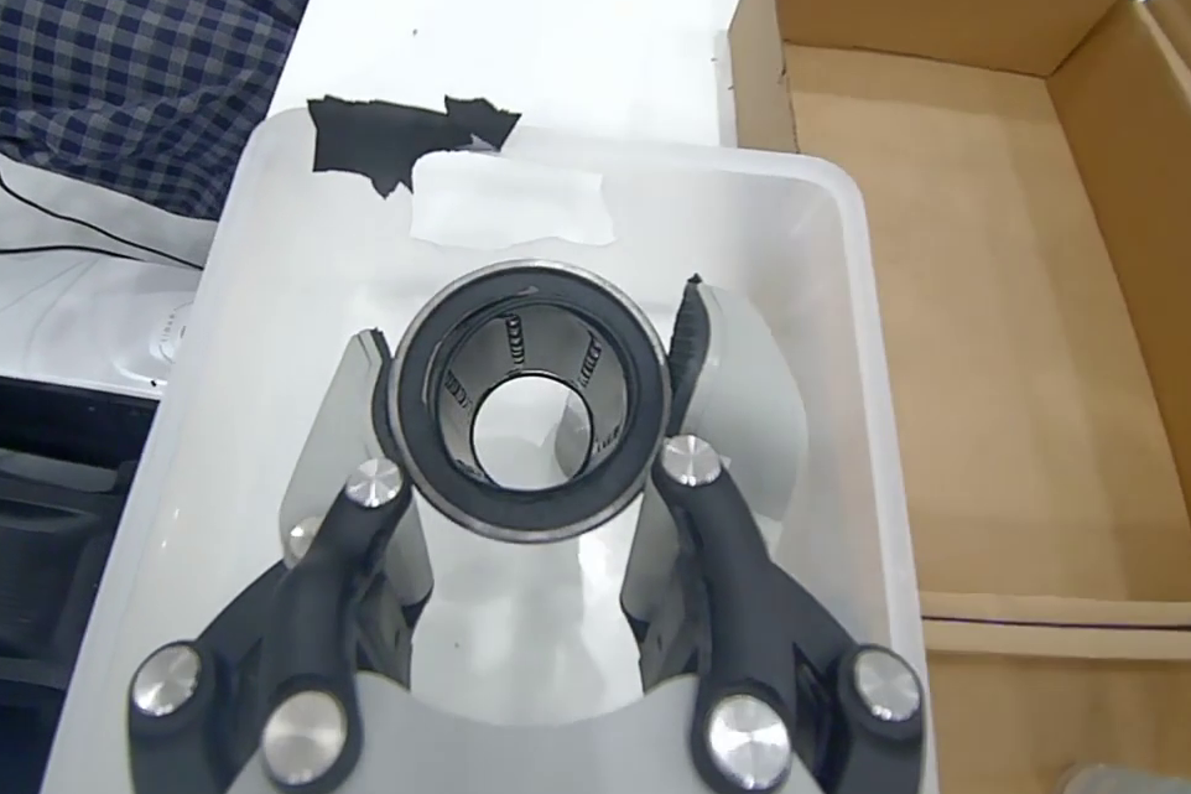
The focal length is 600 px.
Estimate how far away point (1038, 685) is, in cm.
21.3
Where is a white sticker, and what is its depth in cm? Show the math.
Location: (504, 200)
Edge pixels: (412, 195), (609, 213)
Span in the image = sqrt((609 - 412)^2 + (213 - 195)^2) = 198 px
Real span ≈ 7.1 cm
Depth = focal length * real span / span in the image = 600 * 7.1 / 198 = 21.5 cm
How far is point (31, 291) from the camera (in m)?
0.522
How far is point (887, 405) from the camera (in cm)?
15.8
